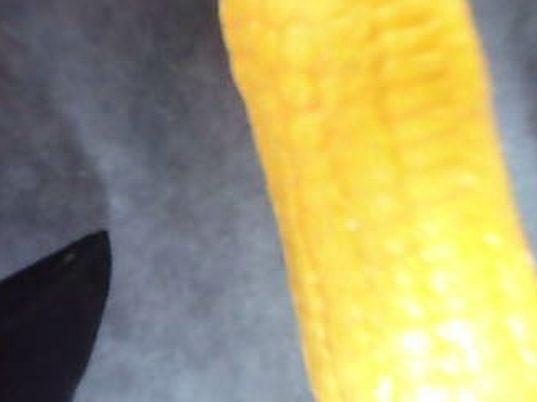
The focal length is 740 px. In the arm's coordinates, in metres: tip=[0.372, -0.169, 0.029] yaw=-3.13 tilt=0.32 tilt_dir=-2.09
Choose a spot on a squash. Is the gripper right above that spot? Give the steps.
Squash: at (376, 150)
Where the gripper would land: (363, 252)
Offset right in the image ≈ -0.002 m
Offset up in the image ≈ 0.021 m
Image right, in the arm's axes = (cos(yaw), sin(yaw)) = (cos(-3.13), sin(-3.13)) = (-1.000, -0.012)
Image up, in the arm's axes = (-sin(yaw), cos(yaw)) = (0.012, -1.000)
Move = offset right · image right + offset up · image up = -0.002 · (-1.000, -0.012) + 0.021 · (0.012, -1.000) = (0.002, -0.021) m
New position = tip + move = (0.372, -0.169) + (0.002, -0.021) = (0.374, -0.190) m
Length of the move = √(0.002² + (-0.021)²) = 0.021 m
Lined up (within 0.02 m)? 0.021 ≥ 0.02, so no
